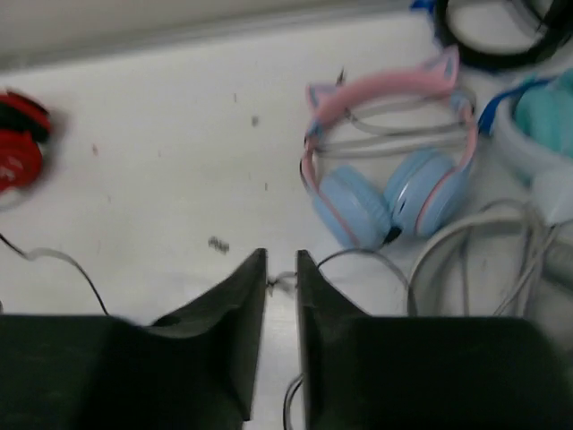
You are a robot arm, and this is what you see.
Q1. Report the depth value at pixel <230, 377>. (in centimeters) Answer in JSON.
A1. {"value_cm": 6.7}

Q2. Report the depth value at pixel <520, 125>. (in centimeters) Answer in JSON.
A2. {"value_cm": 31.3}

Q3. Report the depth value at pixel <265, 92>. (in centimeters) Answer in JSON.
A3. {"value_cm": 47.0}

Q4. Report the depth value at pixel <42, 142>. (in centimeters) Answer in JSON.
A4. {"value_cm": 53.6}

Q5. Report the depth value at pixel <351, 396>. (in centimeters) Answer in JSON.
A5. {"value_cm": 3.1}

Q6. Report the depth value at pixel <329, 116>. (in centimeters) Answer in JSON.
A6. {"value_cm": 41.3}

